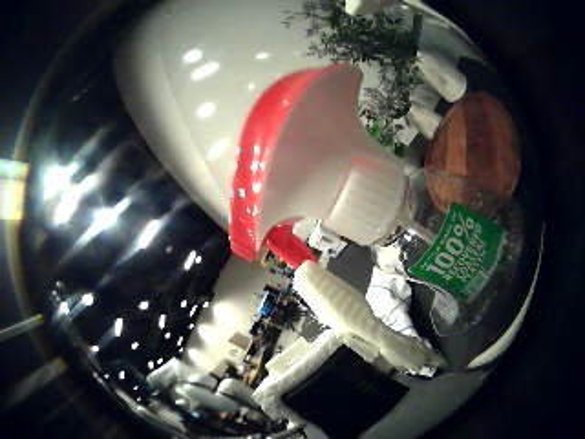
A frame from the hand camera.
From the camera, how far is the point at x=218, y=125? The point at x=218, y=125 is at a depth of 0.79 meters.
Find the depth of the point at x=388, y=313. From the lens, the point at x=388, y=313 is about 0.17 meters away.
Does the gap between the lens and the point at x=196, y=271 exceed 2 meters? yes
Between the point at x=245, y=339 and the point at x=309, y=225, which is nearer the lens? Between the point at x=309, y=225 and the point at x=245, y=339, the lens is nearest to the point at x=309, y=225.
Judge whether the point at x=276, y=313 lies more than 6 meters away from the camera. no
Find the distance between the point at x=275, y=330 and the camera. The depth of the point at x=275, y=330 is 4.23 meters.
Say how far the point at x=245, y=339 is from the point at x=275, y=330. The estimated distance from the point at x=275, y=330 to the point at x=245, y=339 is 1.24 meters.
